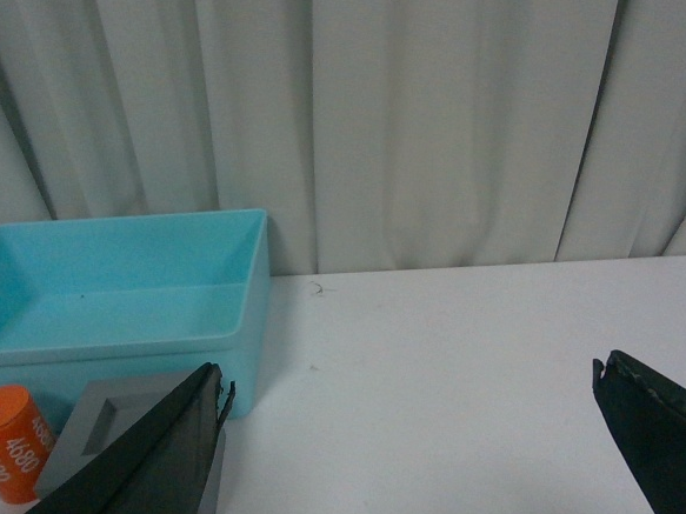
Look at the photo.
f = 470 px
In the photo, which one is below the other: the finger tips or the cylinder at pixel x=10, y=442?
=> In the photo, the cylinder at pixel x=10, y=442 is below the finger tips.
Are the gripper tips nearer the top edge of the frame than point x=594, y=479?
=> Yes.
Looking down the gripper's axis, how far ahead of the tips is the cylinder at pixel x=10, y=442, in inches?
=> Around 5.7 in forward.
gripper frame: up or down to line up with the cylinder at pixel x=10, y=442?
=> You'd move down.
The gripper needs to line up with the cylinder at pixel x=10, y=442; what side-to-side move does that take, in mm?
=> My estimate is 252 mm left.
